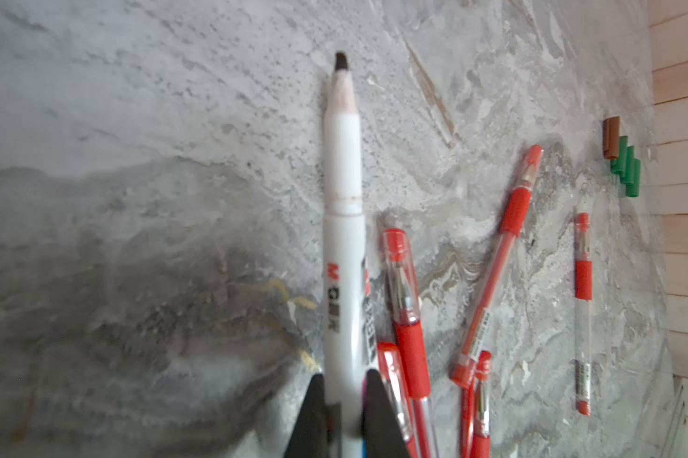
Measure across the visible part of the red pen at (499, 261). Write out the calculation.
Actual size ≈ 14.6 cm
Opposite edges: (459, 386), (538, 145)
Size in the image = sqrt((538 - 459)^2 + (386 - 145)^2) = 254 px
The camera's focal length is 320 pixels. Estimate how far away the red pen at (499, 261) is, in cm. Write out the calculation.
Distance from the camera = focal length * actual size / size in the image = 320 * 14.6 / 254 = 18.4 cm
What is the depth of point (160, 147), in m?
0.082
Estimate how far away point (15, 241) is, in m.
0.065
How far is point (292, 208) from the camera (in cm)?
10.4
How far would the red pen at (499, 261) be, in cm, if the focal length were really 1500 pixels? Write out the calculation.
Distance from the camera = focal length * actual size / size in the image = 1500 * 14.6 / 254 = 86.2 cm
